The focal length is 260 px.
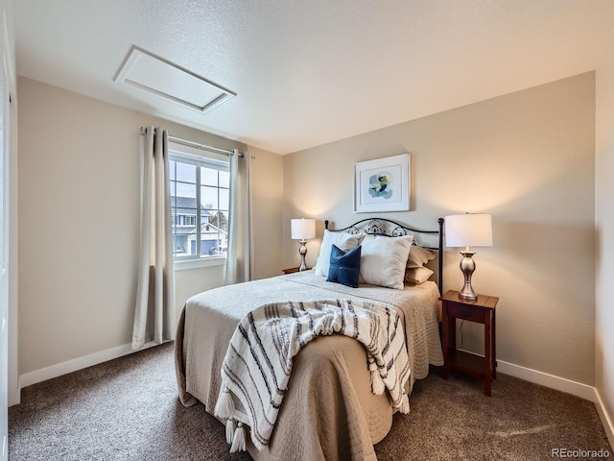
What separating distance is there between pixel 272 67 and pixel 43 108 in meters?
1.91

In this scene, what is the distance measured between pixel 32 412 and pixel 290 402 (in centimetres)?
193

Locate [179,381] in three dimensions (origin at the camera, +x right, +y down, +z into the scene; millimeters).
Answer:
(-889, 1057, 1818)

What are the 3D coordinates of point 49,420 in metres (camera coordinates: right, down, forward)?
(-1.67, 1.23, 1.68)

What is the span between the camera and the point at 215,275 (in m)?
3.32

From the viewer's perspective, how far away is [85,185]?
7.56 ft

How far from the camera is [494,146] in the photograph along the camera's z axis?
228 cm

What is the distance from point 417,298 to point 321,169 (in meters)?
2.18

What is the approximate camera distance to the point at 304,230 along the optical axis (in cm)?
339

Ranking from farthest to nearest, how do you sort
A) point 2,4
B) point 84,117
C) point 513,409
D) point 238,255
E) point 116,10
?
1. point 238,255
2. point 84,117
3. point 513,409
4. point 116,10
5. point 2,4

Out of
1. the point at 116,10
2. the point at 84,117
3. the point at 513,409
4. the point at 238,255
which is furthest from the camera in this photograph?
the point at 238,255

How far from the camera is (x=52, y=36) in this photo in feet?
5.22

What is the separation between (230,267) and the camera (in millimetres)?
3316

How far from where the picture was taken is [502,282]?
2242 millimetres

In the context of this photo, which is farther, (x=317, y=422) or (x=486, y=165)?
(x=486, y=165)

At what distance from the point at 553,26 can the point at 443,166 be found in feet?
3.90

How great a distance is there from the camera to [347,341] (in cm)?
126

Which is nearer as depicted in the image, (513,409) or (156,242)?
(513,409)

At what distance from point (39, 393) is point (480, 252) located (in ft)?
12.2

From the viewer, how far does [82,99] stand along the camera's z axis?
2285mm

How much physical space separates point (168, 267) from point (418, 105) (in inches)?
116

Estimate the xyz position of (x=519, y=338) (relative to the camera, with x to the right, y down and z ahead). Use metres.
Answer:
(1.77, 0.90, 2.17)
